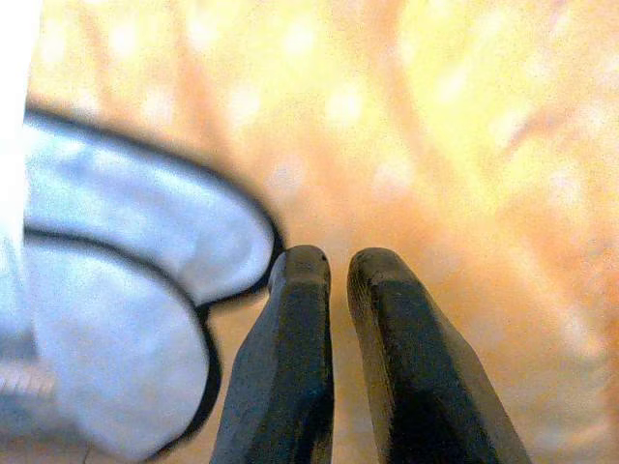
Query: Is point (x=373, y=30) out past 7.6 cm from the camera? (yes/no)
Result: yes
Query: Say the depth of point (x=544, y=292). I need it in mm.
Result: 121 mm
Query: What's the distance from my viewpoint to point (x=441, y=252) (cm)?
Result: 13 cm
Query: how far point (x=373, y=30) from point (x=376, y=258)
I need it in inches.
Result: 4 in
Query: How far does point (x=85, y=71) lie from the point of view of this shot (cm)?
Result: 15 cm
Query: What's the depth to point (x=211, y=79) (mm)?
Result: 145 mm
